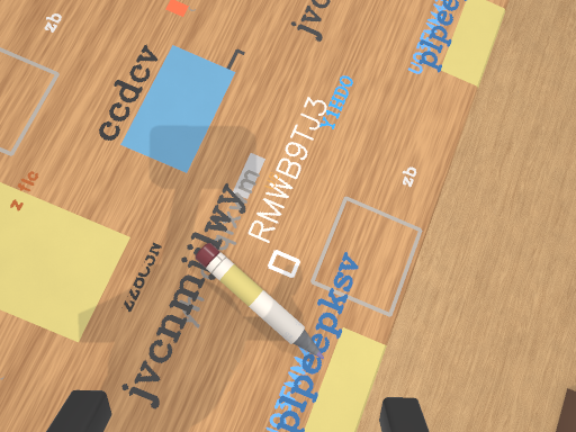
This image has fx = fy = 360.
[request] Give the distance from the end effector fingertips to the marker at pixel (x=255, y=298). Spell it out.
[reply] one hundred nineteen millimetres
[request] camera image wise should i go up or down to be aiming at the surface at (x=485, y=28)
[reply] up
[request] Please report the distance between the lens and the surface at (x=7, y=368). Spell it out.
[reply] two hundred fourteen millimetres
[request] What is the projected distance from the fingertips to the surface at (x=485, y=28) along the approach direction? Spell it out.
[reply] two hundred thirty-eight millimetres
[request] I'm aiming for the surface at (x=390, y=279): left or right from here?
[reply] right
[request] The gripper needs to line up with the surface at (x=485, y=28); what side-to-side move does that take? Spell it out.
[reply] right: one hundred fifty-seven millimetres
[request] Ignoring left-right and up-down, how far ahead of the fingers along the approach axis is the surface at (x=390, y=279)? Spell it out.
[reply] one hundred thirty-two millimetres
